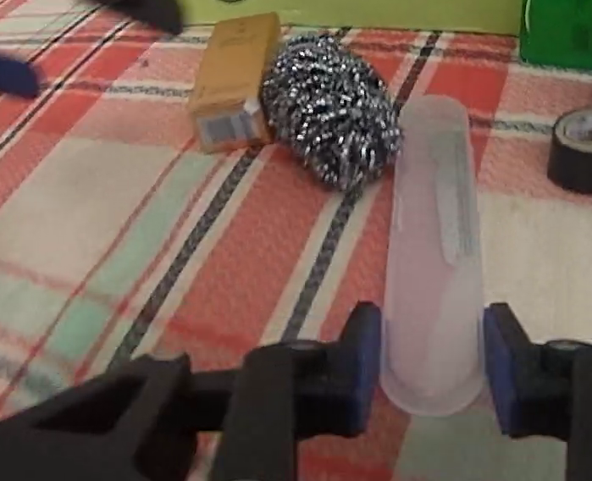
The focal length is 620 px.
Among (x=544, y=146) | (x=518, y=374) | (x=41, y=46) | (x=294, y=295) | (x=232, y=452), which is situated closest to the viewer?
(x=232, y=452)

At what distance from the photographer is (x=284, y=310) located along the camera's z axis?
197 millimetres

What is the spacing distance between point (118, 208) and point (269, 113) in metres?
0.073

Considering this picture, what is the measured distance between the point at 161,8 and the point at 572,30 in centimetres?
17.1

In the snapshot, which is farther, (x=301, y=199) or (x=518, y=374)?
(x=301, y=199)

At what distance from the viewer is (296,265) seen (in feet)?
0.687

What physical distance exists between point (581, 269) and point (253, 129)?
5.45 inches

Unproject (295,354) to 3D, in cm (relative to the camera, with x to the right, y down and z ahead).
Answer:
(0.0, 1.8, 9.7)

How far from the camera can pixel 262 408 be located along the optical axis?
3.18 inches

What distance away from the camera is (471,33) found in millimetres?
292

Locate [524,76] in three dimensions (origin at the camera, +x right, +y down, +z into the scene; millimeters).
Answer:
(100, -72, 259)

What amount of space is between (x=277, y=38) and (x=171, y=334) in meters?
0.156

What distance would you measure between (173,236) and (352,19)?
0.158 meters

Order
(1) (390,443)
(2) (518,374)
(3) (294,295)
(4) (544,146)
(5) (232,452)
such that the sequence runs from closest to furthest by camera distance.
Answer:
(5) (232,452) → (2) (518,374) → (1) (390,443) → (3) (294,295) → (4) (544,146)

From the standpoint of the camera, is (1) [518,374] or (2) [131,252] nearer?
(1) [518,374]

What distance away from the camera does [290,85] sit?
8.99 inches

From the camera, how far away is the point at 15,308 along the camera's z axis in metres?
0.222

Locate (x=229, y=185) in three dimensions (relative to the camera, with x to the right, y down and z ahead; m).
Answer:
(-0.026, -0.021, 0.246)

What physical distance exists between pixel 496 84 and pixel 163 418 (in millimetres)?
226

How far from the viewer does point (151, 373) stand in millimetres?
92

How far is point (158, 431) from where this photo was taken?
3.11 inches

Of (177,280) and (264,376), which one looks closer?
(264,376)

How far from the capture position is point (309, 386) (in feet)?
0.311
